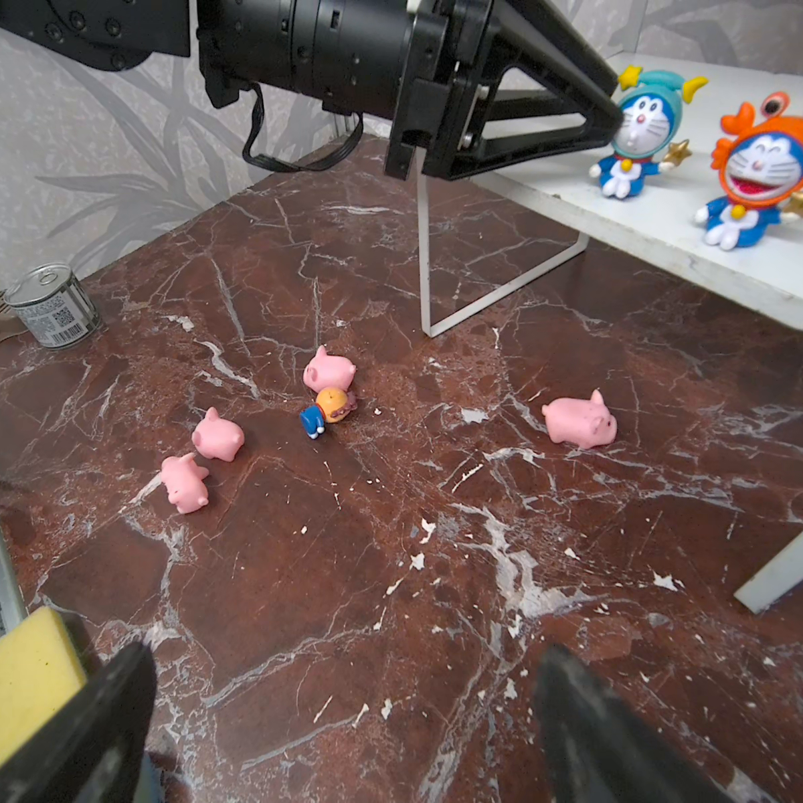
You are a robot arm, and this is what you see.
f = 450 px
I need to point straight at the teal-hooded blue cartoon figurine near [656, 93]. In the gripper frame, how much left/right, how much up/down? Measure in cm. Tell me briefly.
You'd move 14.4 centimetres right and 11.3 centimetres up.
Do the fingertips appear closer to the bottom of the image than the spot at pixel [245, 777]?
No.
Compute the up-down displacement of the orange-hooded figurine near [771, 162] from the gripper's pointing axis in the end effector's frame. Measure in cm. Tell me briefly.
8.7 centimetres up in the tool frame.
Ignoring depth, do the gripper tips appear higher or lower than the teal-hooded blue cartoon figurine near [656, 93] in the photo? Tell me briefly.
The gripper tips are lower in the photo.
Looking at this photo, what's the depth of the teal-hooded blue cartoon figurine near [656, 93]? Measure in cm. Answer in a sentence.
The teal-hooded blue cartoon figurine near [656, 93] sits about 20.0 centimetres away.
